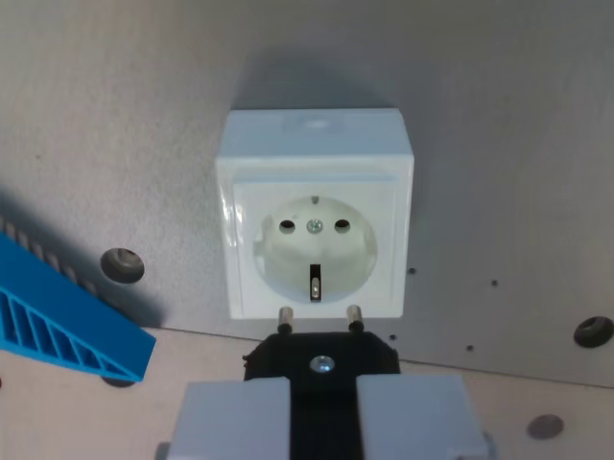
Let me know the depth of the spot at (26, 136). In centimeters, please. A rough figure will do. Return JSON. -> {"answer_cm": 21}
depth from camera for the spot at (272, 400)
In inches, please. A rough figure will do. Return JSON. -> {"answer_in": 4}
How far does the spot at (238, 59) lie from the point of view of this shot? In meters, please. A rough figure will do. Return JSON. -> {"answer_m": 0.20}
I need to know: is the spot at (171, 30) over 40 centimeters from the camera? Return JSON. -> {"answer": false}
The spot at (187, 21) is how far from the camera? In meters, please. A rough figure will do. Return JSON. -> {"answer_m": 0.19}
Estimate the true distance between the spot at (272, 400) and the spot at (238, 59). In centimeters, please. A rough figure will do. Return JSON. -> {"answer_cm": 13}
